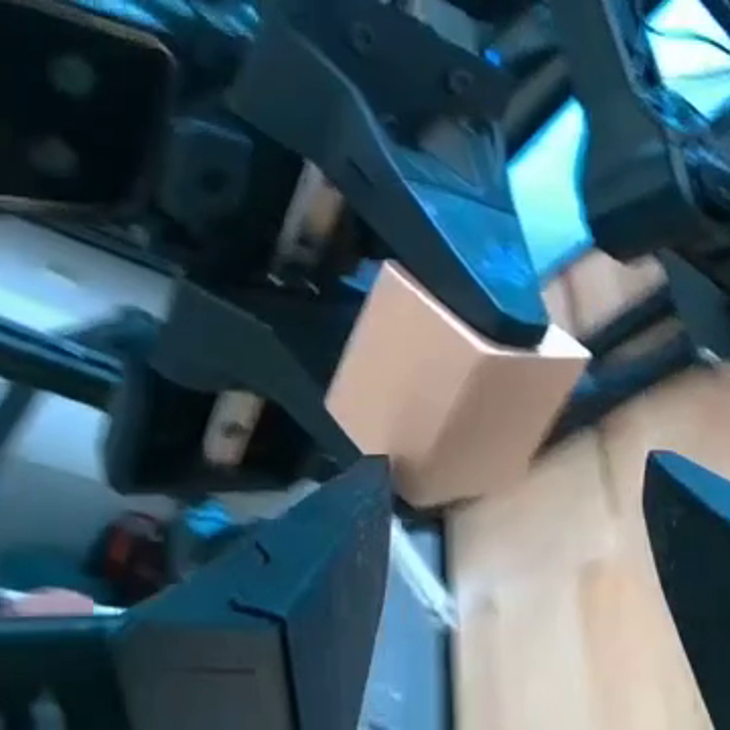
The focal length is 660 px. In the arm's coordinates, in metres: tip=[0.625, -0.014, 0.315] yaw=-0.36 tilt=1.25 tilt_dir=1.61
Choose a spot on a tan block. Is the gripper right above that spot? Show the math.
Tan block: at (451, 416)
Where the gripper would land: (524, 478)
Gap right in the picture ≈ 0.000 m
Gap up in the picture ≈ 0.005 m
Picture right, in the arm's axes = (cos(yaw), sin(yaw)) = (cos(-0.36), sin(-0.36)) = (0.936, -0.352)
Picture up, in the arm's axes = (-sin(yaw), cos(yaw)) = (0.352, 0.936)
Move = gap right · picture right + gap up · picture up = 0.000 · (0.936, -0.352) + 0.005 · (0.352, 0.936) = (0.002, 0.005) m
Target = tip + move = (0.625, -0.014) + (0.002, 0.005) = (0.627, -0.009) m
Distance to move = √(0.002² + 0.005²) = 0.005 m
Lined up (within 0.02 m)? 0.005 < 0.02, so yes
